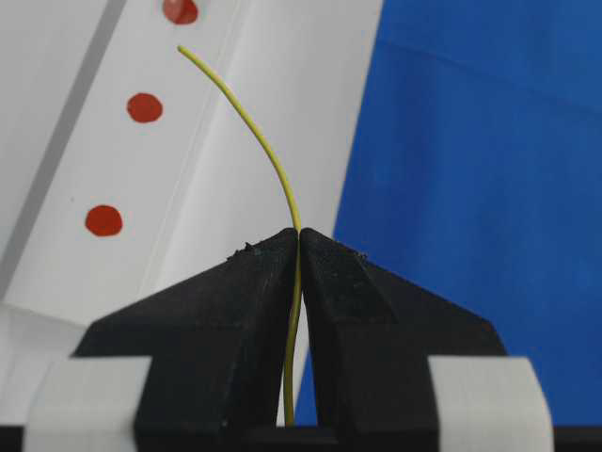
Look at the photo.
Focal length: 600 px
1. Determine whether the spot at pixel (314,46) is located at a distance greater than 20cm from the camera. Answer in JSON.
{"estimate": true}
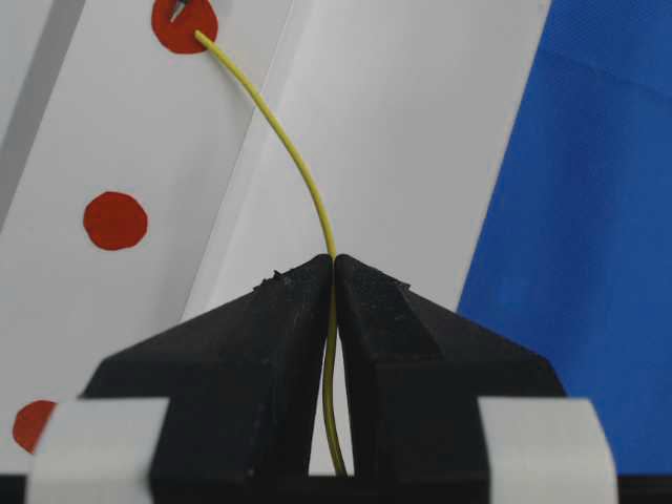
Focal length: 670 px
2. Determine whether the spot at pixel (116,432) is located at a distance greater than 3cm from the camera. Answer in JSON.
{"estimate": true}
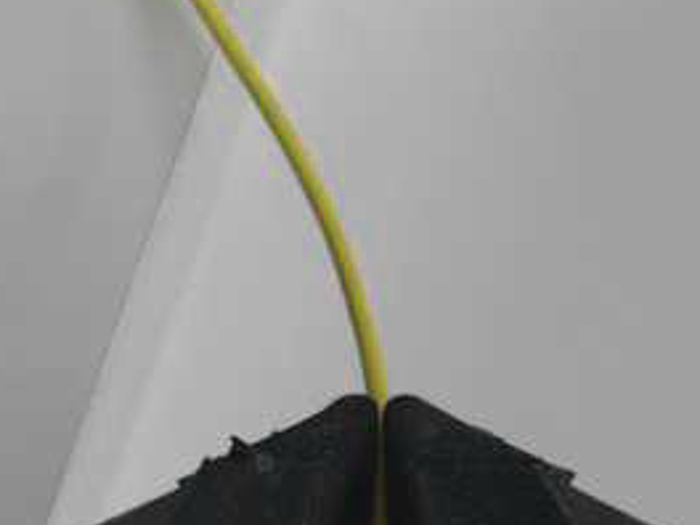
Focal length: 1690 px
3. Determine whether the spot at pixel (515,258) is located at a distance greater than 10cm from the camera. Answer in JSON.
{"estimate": true}
